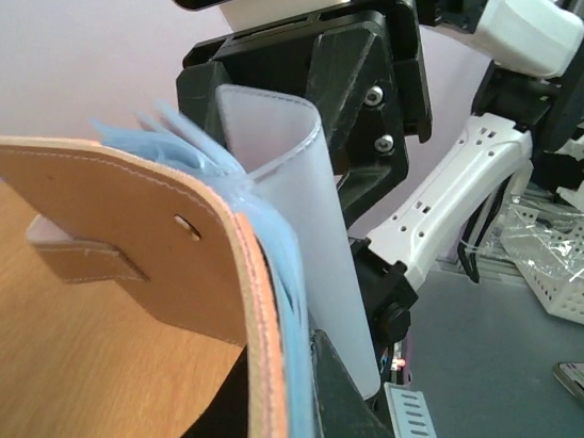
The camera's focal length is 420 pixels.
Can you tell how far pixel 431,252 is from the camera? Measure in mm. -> That's 409mm.
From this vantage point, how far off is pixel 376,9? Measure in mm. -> I'd estimate 148mm.
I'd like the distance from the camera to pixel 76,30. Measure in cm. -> Approximately 61.0cm.
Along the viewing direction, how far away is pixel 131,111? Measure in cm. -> About 65.9cm from the camera.
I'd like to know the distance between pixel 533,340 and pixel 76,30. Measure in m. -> That's roughly 0.817m.
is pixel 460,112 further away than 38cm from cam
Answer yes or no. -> yes
